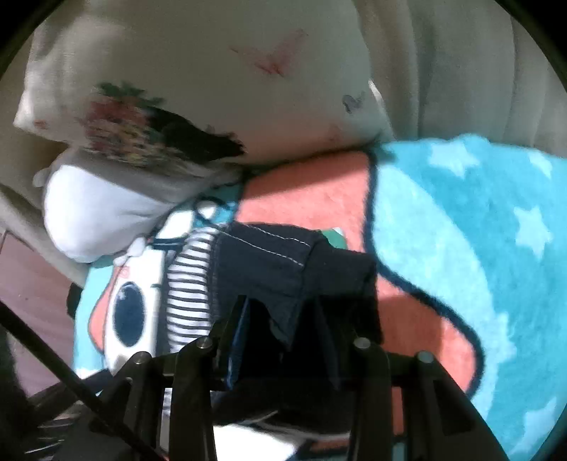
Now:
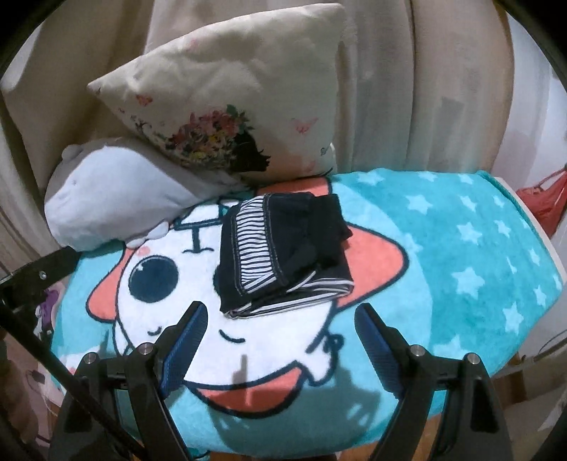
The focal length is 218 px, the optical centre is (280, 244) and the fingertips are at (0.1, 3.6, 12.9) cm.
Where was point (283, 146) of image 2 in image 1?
[246, 108]
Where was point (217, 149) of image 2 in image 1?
[141, 145]
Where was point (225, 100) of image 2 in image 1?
[92, 81]
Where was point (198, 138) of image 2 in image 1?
[111, 141]
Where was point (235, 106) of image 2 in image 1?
[108, 81]
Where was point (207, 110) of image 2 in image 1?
[84, 106]
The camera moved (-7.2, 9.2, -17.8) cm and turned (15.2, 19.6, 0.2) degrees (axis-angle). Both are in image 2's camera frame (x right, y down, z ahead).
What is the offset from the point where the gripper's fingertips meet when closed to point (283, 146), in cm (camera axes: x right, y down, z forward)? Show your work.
Match in image 1: (246, 108)
Lens distortion: significant, but it mostly cancels in the depth
Corrected for the turn = (246, 108) rotated by (-15.2, -19.6, -0.2) degrees = (171, 169)
Disparity in x = 171 - 283 = -112 px
Pixels from centre = 171 - 280 = -109 px
Depth = (focal length * move right - pixels from centre * move ahead) / disparity = (218 * (-7.2) - (-109) * (-17.8)) / (-112) = (-1569.6 - 1940.2) / (-112) = -3509.8 / (-112) = 31.3 cm
Right of the camera ≈ 0.4 cm
Down from the camera ≈ -15.1 cm
From the fingertips = (right, down, depth) - fingertips = (0.4, -15.1, 31.3) - (0.1, 3.6, 12.9) = (0.3, -18.7, 18.4) cm
Would closing now pinch that exact spot? no
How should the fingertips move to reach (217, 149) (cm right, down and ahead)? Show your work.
Match in image 1: (141, 145)
Lens distortion: too large to triangulate
Depth ≈ 29.2 cm
Right of the camera ≈ -9.4 cm
Down from the camera ≈ -14.1 cm
From the fingertips = (right, down, depth) - fingertips = (-9.4, -14.1, 29.2) - (0.1, 3.6, 12.9) = (-9.5, -17.7, 16.3) cm
Would closing now pinch that exact spot? no
